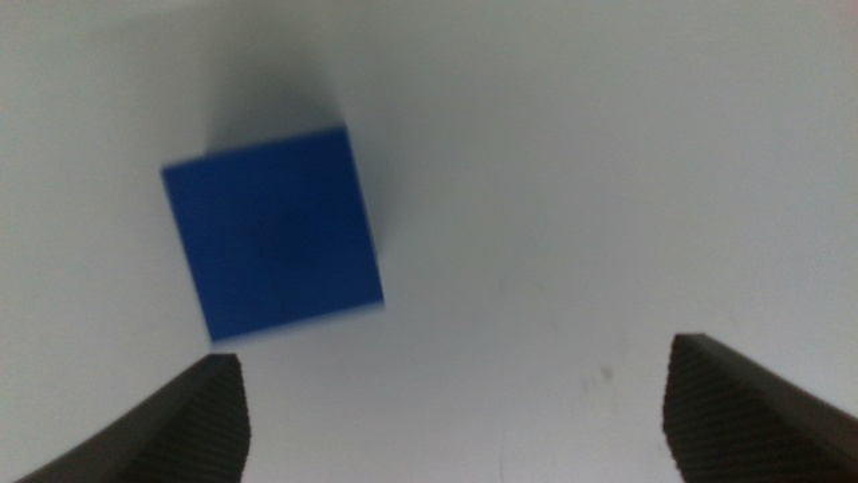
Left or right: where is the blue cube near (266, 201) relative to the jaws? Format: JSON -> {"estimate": "left"}
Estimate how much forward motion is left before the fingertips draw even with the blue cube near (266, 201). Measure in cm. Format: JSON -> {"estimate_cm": 5.3}
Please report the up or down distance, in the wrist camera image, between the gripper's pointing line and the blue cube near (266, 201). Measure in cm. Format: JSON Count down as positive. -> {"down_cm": -2.2}
